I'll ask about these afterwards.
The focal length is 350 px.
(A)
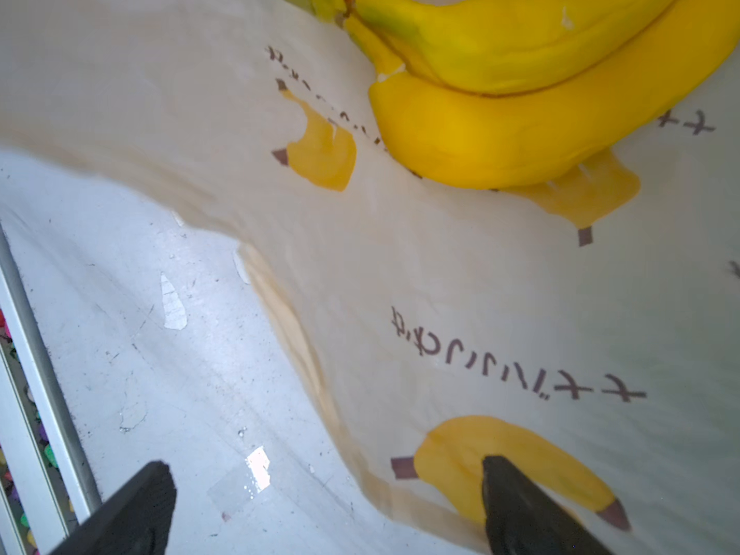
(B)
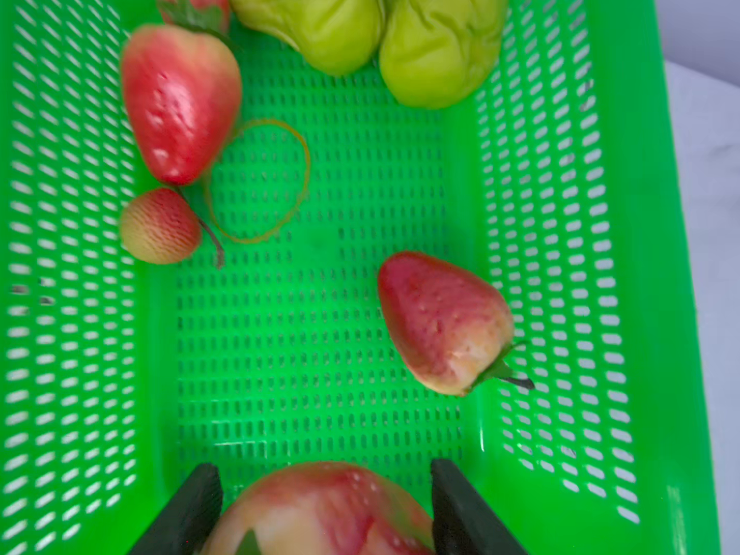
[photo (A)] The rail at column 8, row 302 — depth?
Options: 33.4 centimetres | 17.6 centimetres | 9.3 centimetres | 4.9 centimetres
17.6 centimetres
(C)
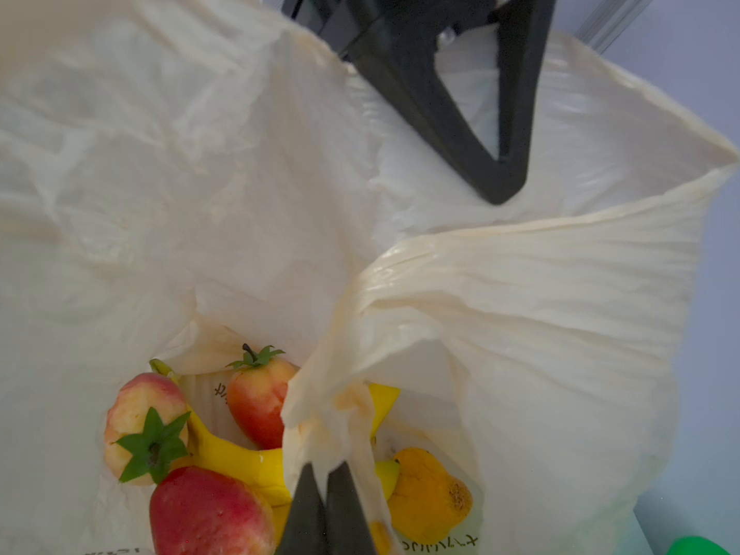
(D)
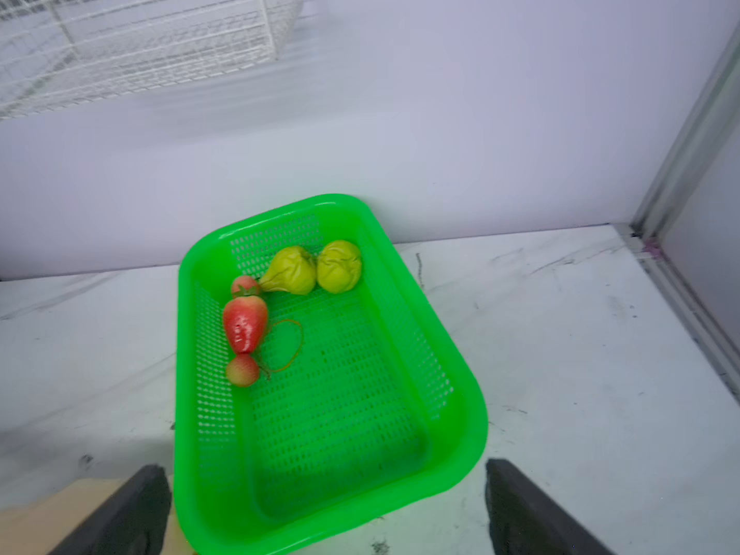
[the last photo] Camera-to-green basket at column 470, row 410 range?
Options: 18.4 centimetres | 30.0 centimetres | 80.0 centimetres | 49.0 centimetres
30.0 centimetres
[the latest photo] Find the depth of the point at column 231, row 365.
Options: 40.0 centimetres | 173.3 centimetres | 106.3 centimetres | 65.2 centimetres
40.0 centimetres
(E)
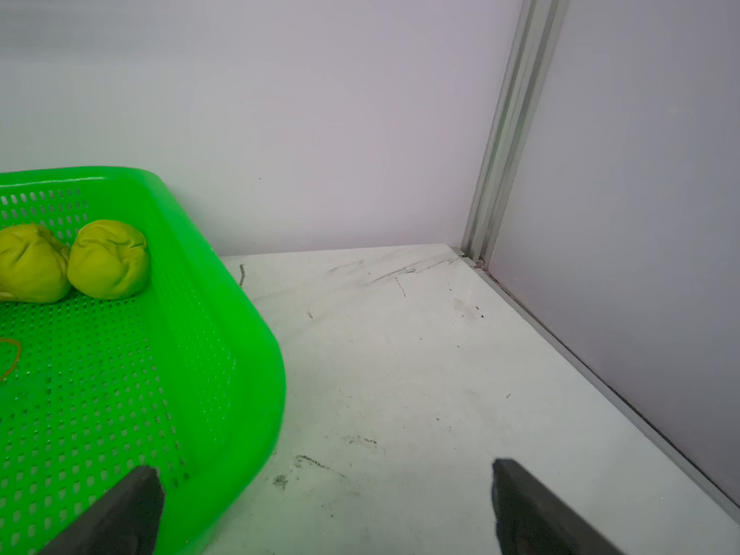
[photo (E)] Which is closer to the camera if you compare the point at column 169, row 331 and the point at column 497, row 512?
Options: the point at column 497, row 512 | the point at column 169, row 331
the point at column 497, row 512
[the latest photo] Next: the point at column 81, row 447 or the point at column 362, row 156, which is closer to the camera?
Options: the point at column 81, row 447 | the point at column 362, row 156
the point at column 81, row 447
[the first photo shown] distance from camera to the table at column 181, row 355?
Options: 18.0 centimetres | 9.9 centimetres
18.0 centimetres
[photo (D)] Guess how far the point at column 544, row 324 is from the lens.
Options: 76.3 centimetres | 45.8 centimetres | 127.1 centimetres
45.8 centimetres
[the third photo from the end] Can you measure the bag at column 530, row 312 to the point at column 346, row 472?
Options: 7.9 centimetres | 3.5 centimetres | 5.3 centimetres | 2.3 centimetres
7.9 centimetres
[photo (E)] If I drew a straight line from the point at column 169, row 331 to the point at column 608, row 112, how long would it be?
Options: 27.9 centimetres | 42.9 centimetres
42.9 centimetres
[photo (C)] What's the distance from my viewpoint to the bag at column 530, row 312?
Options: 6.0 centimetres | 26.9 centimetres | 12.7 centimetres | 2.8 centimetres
12.7 centimetres
